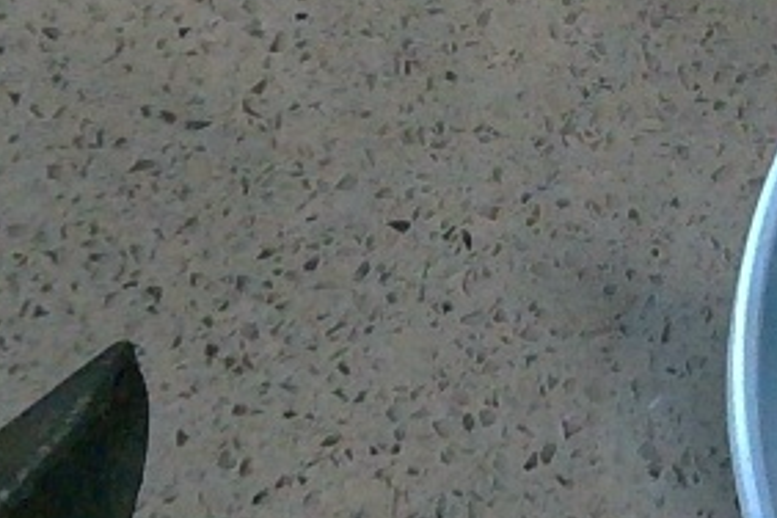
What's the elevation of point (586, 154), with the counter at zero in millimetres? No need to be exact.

0 mm

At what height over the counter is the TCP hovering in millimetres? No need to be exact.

75 mm

